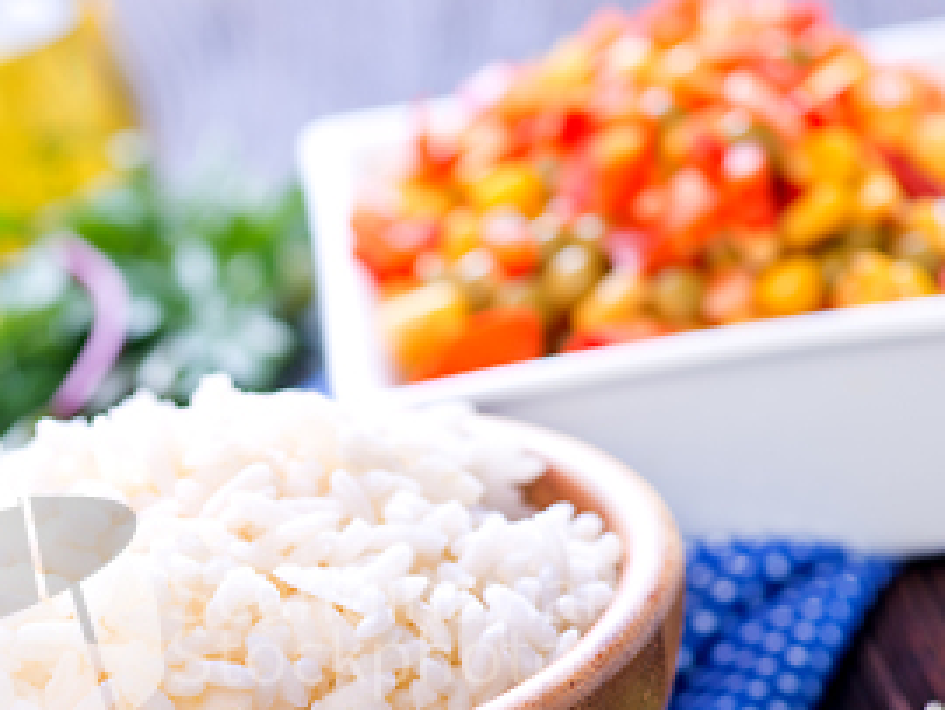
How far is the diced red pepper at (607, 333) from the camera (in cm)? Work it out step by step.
Opposite edges: (565, 342), (662, 325)
Real size ≈ 1.9 cm
Size in the image = √((662 − 565)² + (342 − 325)²) = 98 px
Focal length ≈ 4950 px
Distance = focal length × real size / size in the image = 4950 × 1.9 / 98 = 96.0 cm
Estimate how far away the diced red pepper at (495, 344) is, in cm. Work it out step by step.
Opposite edges: (440, 358), (544, 337)
Real size ≈ 2.1 cm
Size in the image = √((544 − 440)² + (358 − 337)²) = 106 px
Distance = focal length × real size / size in the image = 4950 × 2.1 / 106 = 98.1 cm
